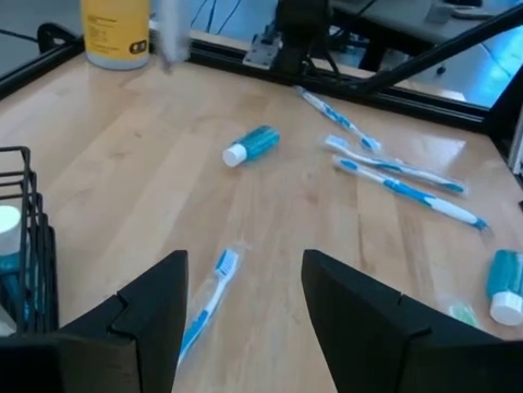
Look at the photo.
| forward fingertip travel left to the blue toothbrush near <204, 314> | 14 centimeters |
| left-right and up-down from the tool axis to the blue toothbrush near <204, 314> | left by 2 centimeters, down by 13 centimeters |
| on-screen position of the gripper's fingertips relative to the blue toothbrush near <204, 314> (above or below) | above |
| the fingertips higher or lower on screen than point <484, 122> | lower |
